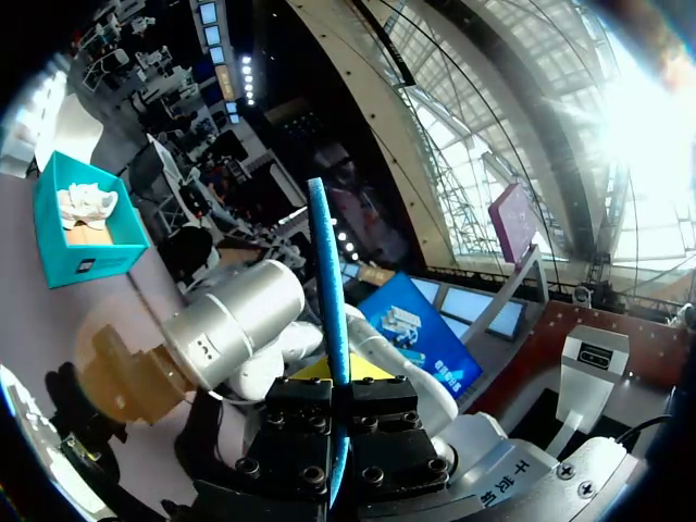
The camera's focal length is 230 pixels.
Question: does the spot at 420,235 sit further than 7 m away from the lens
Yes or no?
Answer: No

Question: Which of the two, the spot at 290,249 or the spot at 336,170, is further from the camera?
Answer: The spot at 336,170

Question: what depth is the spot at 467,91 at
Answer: 2.81 m

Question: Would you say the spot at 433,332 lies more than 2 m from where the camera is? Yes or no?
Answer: No

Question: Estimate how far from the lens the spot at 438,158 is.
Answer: 4.41 m

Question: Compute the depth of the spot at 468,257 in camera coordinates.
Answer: 4.88 m

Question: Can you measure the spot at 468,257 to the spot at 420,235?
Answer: 1.31 m

